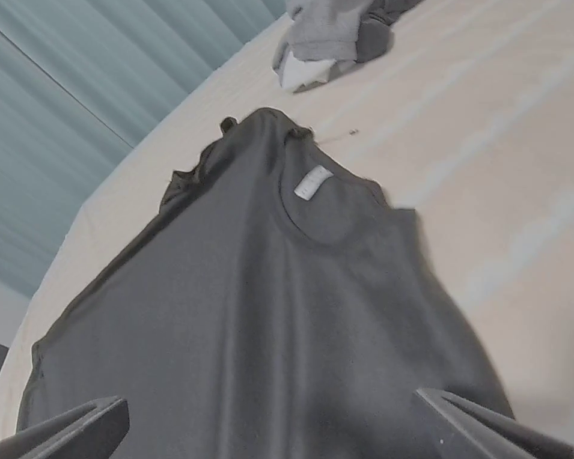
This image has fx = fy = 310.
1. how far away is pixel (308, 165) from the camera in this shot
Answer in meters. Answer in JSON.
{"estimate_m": 0.281}
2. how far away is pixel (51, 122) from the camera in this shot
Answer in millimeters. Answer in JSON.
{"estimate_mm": 1346}
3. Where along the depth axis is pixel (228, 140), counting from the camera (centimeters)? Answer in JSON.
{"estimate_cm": 40.7}
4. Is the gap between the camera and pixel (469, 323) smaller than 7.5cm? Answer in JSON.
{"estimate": false}
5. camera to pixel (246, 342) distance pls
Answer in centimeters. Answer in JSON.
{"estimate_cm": 20.0}
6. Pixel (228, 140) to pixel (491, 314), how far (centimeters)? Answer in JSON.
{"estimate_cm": 36.5}
